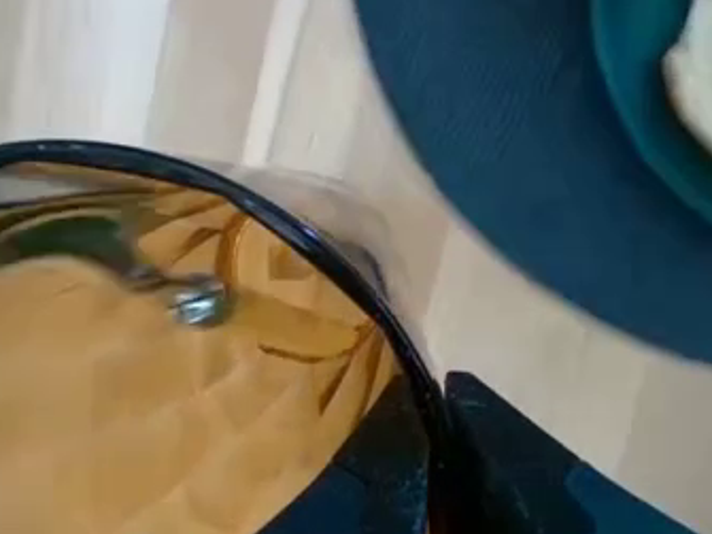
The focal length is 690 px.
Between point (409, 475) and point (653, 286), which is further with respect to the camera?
point (653, 286)

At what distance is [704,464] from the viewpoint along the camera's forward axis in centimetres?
28.1

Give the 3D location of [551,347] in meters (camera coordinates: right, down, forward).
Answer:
(0.082, 0.034, 0.287)

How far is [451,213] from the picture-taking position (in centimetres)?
29.0

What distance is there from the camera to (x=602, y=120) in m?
0.27

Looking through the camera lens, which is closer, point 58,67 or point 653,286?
point 653,286

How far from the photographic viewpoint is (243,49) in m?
0.30

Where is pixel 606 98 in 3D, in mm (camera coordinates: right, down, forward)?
(99, -66, 271)

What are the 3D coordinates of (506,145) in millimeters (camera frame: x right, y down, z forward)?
(61, -49, 280)

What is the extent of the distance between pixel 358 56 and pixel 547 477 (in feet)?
0.81

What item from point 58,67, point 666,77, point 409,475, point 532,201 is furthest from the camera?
point 58,67

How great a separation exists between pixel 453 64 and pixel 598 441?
168 millimetres

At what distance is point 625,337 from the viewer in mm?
281

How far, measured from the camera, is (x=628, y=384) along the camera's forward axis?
28.3 cm

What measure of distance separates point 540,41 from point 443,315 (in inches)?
4.66

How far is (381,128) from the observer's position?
29.2 centimetres

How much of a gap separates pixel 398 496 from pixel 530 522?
0.50 inches

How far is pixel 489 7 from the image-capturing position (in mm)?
277

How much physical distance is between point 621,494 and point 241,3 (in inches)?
10.98

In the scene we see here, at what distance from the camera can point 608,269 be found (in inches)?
10.88

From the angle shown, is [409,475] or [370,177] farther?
[370,177]

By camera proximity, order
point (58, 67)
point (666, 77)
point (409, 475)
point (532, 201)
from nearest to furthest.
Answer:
point (409, 475) → point (666, 77) → point (532, 201) → point (58, 67)
